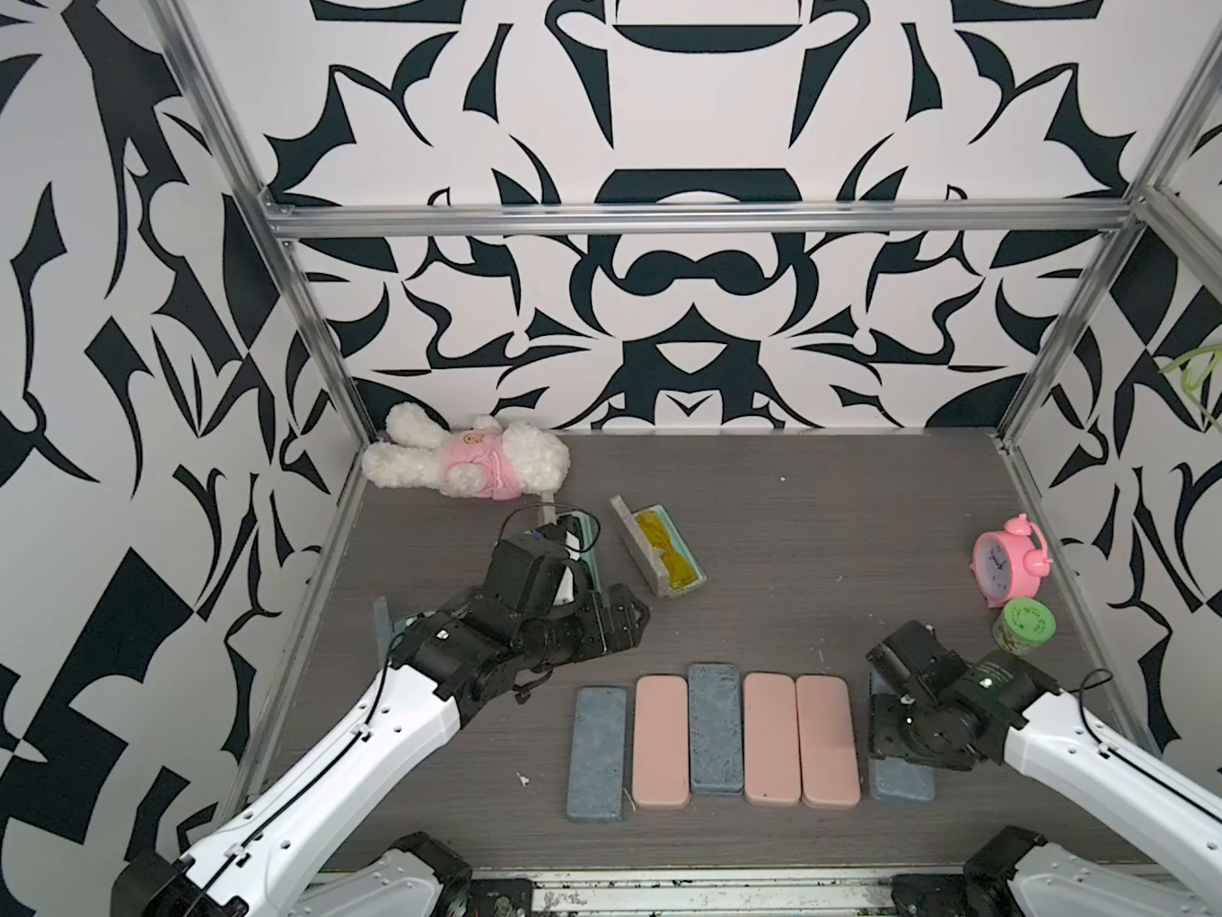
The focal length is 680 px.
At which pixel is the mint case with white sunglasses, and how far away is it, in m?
(715, 690), 0.888 m
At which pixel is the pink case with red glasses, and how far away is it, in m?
(659, 702), 0.877 m
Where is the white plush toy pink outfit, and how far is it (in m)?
(508, 460), 1.071 m
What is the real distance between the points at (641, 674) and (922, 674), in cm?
40.5
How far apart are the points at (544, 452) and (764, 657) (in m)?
0.458
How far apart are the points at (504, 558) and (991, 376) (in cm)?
97.1
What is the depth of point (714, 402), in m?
1.226
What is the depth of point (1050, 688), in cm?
55.8
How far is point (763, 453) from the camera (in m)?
1.243
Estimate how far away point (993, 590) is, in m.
1.013
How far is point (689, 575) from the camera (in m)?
1.029
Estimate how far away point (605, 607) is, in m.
0.689
